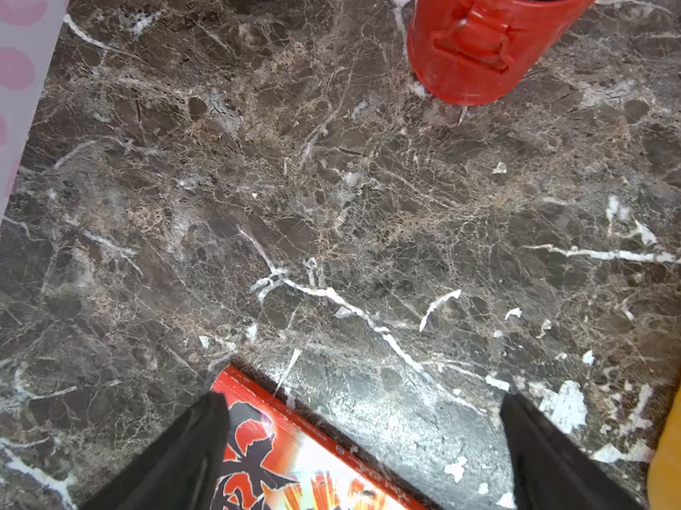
claw alignment to the red cup: 54 mm to the right and 93 mm up
tool tip to the red cup along axis: 109 mm
